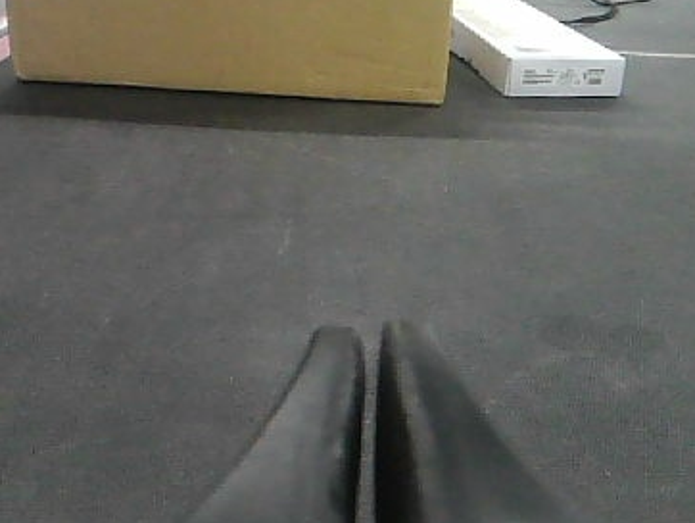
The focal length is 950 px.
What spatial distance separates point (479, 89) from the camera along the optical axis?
1056 millimetres

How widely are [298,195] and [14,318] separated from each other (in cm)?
25.6

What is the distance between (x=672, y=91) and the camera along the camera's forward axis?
3.588 feet

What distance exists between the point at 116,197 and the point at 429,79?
39.1 centimetres

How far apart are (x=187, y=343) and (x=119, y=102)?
484 mm

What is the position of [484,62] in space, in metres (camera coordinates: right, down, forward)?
(0.162, -0.234, 1.102)

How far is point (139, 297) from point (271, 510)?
0.499 meters

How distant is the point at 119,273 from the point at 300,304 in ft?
0.381

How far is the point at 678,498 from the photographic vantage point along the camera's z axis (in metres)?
0.416

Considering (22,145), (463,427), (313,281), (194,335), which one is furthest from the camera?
(22,145)

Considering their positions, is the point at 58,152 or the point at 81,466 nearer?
the point at 81,466

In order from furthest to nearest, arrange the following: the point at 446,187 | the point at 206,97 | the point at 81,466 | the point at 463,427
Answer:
the point at 206,97
the point at 446,187
the point at 81,466
the point at 463,427

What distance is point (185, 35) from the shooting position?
0.953m

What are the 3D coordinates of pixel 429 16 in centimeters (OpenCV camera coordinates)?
(8.2, -24.7, 93.9)

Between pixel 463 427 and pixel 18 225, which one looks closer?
pixel 463 427

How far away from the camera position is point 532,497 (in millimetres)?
83

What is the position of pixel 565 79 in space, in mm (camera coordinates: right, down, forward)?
(242, -201, 1036)

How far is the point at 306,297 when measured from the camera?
0.571 m

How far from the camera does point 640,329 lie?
0.551m

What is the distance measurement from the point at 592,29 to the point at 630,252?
90.5 cm

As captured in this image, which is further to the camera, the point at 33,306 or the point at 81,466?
the point at 33,306

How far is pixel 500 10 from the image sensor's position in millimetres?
1273

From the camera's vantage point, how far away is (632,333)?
21.49 inches
